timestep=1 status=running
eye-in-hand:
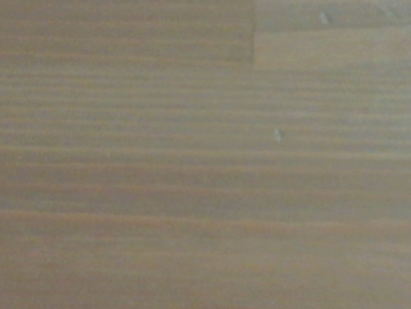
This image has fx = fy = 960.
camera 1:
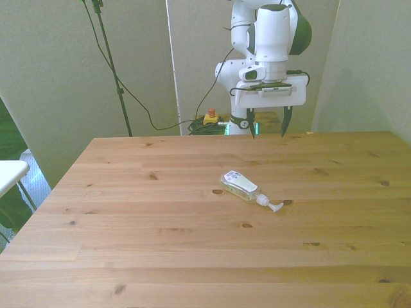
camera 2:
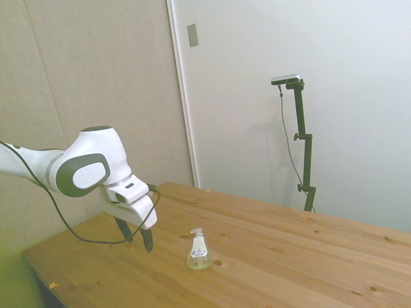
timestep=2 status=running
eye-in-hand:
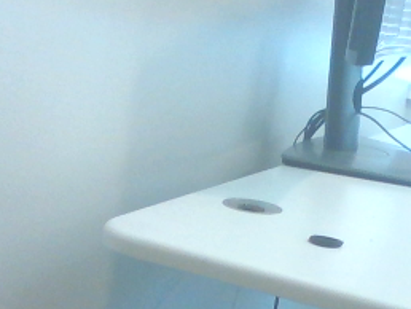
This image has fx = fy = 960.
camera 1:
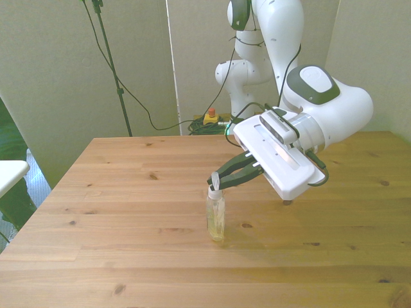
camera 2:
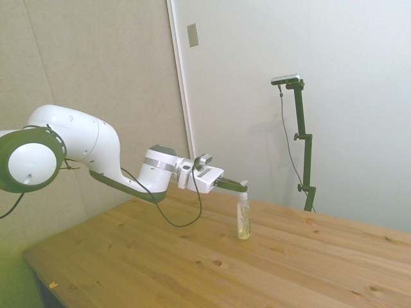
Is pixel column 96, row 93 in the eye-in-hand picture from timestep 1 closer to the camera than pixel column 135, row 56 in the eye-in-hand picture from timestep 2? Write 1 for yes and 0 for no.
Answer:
1
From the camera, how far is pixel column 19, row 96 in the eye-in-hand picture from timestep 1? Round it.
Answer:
~27 cm
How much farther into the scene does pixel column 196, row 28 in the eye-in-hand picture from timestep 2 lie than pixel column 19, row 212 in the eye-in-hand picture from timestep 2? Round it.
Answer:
~24 cm
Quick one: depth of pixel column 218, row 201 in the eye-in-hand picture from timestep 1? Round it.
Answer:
~26 cm
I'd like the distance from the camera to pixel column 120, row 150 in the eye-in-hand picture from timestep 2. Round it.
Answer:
~112 cm
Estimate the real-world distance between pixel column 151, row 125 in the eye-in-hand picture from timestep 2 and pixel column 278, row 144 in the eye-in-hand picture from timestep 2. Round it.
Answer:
~41 cm
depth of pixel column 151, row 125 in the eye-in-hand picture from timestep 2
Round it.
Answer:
~118 cm
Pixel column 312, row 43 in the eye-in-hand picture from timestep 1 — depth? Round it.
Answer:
~27 cm
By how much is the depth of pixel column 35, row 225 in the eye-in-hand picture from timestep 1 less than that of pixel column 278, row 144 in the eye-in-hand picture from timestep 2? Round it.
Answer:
128 cm
